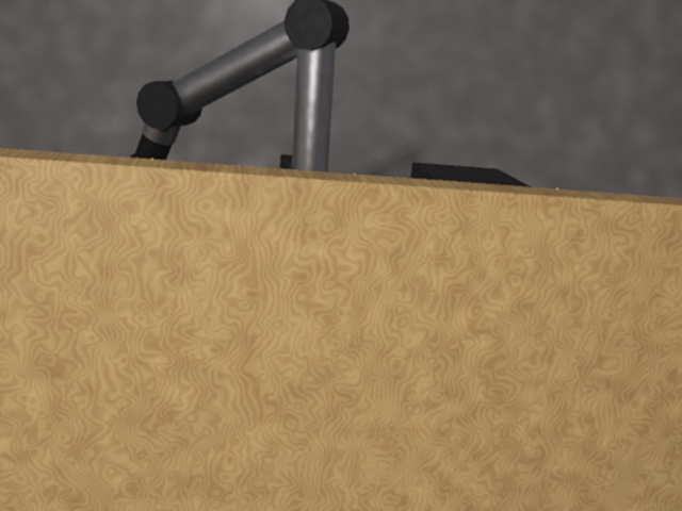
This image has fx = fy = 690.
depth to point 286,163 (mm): 2165
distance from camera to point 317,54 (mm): 1175
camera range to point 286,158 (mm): 2257
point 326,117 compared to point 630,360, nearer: point 630,360
